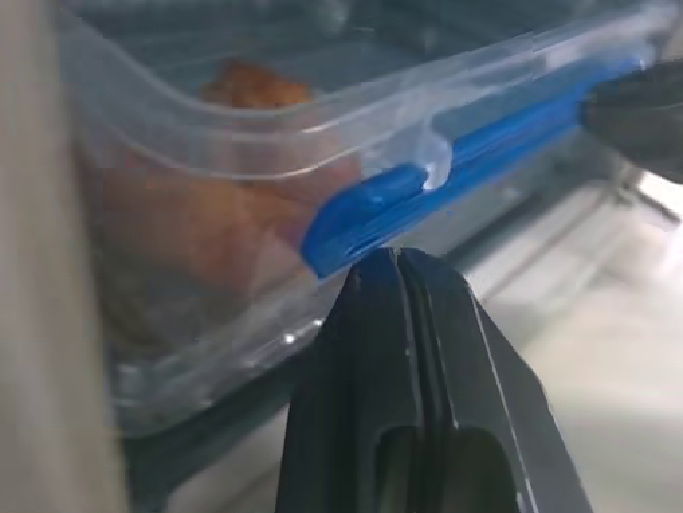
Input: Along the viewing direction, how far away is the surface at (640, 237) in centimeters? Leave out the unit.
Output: 27.3
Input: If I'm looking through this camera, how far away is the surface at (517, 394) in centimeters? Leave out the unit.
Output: 6.4
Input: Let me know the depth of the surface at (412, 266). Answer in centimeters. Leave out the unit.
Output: 8.2
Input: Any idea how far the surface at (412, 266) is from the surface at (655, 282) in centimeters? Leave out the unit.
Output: 22.0
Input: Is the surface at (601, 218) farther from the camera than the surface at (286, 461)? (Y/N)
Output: Y
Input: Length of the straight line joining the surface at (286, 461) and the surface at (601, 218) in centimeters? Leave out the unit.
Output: 24.2
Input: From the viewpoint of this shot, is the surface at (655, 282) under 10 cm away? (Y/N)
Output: N
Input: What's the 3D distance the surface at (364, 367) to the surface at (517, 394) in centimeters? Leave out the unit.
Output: 1.9
